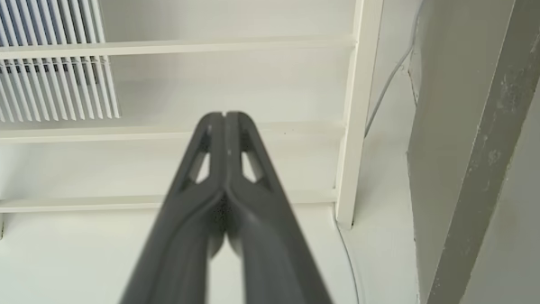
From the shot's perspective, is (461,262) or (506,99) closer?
(506,99)

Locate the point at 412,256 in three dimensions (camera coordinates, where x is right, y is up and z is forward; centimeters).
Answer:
(32.8, -23.8, 111.5)

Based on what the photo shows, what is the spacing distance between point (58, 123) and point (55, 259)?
0.336 meters

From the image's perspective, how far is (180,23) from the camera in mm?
1017

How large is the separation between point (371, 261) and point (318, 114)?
0.371 metres

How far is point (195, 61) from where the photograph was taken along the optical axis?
1.063 meters

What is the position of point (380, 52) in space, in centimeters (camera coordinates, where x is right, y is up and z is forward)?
(26.3, 23.7, 106.3)

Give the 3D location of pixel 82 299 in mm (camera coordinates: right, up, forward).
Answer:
(-435, -345, 1028)

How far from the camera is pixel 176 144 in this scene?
3.554 ft

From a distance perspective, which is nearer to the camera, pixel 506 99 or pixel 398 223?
pixel 506 99

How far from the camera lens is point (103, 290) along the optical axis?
3.399ft

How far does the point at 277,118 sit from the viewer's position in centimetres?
116.8

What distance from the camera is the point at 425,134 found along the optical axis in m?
1.015

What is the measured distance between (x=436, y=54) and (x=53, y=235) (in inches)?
37.79

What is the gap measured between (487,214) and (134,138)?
0.707 meters

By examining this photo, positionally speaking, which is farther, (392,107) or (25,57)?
(392,107)

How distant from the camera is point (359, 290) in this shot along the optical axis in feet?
3.576

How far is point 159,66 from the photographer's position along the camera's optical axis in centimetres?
106.3

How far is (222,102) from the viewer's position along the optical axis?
1101 millimetres

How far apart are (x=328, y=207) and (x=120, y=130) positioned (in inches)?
20.64

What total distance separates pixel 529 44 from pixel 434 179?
366 millimetres
